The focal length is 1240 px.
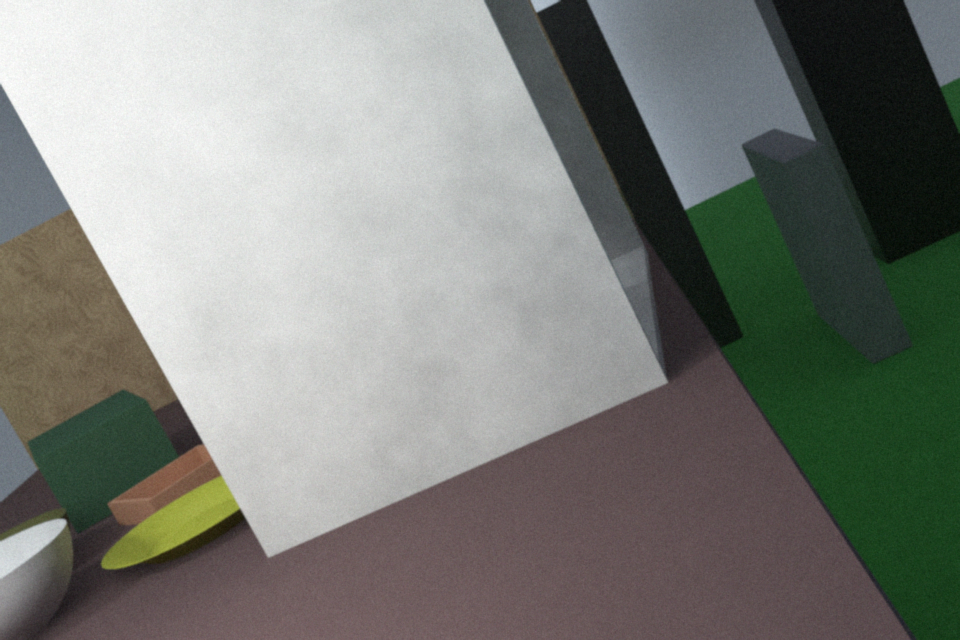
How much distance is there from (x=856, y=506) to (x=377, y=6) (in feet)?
5.452

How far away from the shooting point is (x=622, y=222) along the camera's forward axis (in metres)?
1.242

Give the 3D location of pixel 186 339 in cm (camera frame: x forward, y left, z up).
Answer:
(85.3, 20.1, -1.3)

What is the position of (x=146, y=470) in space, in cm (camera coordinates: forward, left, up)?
(132.6, 35.6, -16.1)

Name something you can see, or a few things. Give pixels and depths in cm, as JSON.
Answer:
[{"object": "plate", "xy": [178, 527], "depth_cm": 109.1}]

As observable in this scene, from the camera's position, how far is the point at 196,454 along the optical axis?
1.295 metres

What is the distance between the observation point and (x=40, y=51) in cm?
81.4

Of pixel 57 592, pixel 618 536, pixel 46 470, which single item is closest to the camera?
pixel 618 536

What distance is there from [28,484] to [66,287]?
0.301 meters

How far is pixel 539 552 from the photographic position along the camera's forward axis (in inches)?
25.89

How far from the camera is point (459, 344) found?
834mm

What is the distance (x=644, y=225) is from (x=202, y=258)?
2612mm

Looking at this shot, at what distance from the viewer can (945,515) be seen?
6.596 ft

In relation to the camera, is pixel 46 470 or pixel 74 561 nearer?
pixel 74 561

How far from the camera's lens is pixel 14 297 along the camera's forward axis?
1.902 m

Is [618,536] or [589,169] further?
[589,169]

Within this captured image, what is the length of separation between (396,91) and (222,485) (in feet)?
1.552

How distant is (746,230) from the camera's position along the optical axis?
4.648 m
